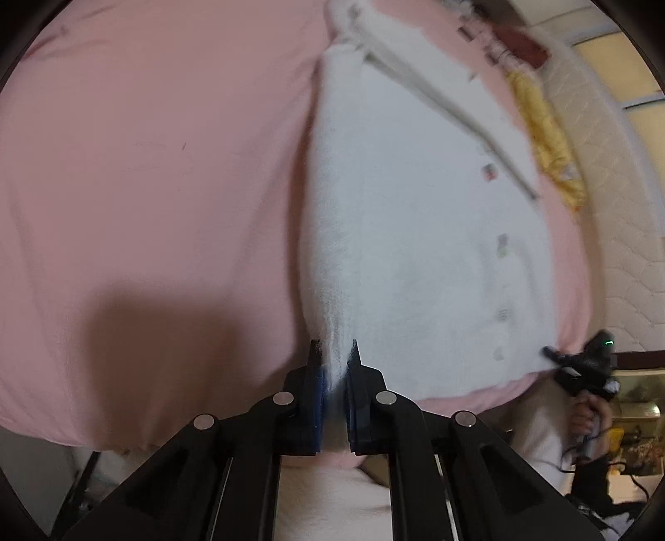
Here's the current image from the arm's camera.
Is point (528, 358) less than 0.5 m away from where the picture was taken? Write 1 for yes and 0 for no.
1

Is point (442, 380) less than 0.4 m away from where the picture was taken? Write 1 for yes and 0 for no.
1

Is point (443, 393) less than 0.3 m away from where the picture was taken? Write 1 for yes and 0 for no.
1

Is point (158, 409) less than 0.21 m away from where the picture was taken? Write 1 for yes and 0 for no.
1

